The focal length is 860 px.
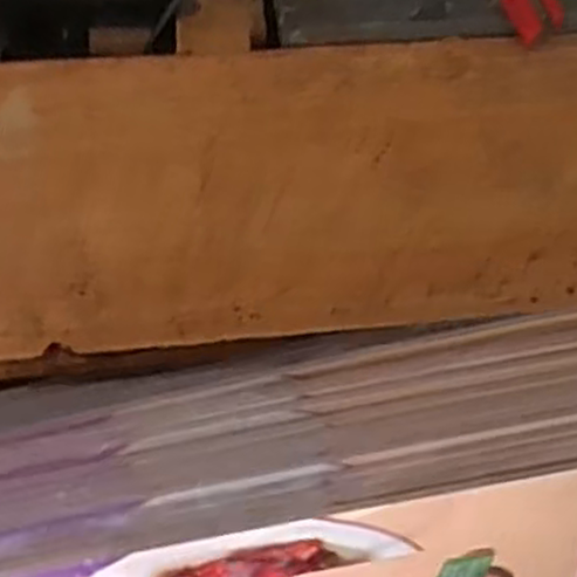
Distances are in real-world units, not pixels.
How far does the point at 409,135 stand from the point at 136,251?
0.535 ft

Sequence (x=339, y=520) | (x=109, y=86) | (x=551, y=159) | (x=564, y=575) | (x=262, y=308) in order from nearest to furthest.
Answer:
1. (x=339, y=520)
2. (x=564, y=575)
3. (x=262, y=308)
4. (x=551, y=159)
5. (x=109, y=86)

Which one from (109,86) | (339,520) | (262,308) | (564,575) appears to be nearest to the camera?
(339,520)

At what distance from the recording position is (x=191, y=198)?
445 millimetres

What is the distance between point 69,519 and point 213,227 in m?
0.236

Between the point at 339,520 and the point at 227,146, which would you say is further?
the point at 227,146

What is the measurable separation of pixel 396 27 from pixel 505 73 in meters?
0.078

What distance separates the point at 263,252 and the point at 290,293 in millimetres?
28

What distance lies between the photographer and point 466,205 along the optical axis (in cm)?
44.2

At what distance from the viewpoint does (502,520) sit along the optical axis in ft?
0.748

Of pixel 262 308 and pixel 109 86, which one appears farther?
pixel 109 86

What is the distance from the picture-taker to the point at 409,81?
0.510 m

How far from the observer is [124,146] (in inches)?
18.45

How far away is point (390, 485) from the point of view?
0.216 meters

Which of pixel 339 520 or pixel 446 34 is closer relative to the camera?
pixel 339 520

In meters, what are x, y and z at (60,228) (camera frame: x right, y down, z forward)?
(-0.112, -0.029, 0.434)

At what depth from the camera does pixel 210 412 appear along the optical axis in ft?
0.758

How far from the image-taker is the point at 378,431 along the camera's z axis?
225mm

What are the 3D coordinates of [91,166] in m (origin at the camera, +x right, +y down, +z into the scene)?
(-0.103, -0.063, 0.460)

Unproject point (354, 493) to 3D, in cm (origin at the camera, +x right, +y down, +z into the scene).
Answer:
(1.6, 5.1, 21.5)

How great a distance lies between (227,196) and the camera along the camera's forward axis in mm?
444

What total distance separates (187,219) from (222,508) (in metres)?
0.244

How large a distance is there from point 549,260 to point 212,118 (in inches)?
7.83
